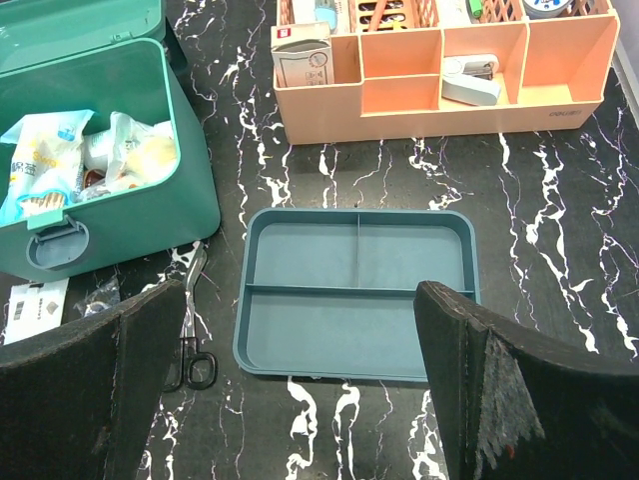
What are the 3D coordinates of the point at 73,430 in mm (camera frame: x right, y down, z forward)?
(-50, 38, 79)

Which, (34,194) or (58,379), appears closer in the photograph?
(58,379)

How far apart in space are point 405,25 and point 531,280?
1.131ft

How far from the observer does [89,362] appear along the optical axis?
0.084 meters

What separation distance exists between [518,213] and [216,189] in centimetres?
32.0

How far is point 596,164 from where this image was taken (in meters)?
0.412

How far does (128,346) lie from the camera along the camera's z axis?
10.2cm

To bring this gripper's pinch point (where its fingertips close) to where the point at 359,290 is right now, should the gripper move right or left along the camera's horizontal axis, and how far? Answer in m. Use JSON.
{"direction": "right", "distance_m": 0.045}

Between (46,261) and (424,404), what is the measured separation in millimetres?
330

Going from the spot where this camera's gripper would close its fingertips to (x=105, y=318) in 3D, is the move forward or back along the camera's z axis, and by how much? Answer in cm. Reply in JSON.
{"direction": "back", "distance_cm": 5.1}

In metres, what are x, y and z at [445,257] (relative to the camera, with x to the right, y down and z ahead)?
(0.123, 0.013, 0.386)

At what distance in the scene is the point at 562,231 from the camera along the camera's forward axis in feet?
1.273

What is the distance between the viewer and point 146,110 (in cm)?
42.2

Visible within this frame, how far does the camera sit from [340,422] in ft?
1.120

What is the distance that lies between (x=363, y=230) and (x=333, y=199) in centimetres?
4.8

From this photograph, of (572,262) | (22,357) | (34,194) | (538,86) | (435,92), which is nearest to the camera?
(22,357)

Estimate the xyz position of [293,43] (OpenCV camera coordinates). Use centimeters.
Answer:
(-2.4, -17.6, 34.4)

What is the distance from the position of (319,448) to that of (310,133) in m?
0.309

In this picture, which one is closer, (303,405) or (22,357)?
(22,357)

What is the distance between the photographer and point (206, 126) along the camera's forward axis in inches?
18.28

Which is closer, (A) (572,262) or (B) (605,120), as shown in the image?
(A) (572,262)

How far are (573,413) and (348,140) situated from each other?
405mm

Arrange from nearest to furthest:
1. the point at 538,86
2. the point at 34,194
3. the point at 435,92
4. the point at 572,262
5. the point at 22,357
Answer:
the point at 22,357 → the point at 34,194 → the point at 572,262 → the point at 435,92 → the point at 538,86

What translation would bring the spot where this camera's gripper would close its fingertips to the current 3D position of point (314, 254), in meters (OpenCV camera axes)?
(0.002, -0.006, 0.248)

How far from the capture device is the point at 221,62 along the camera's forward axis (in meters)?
0.499

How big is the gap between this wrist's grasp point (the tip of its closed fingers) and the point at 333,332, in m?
0.230

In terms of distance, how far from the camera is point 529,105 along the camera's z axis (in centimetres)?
39.3
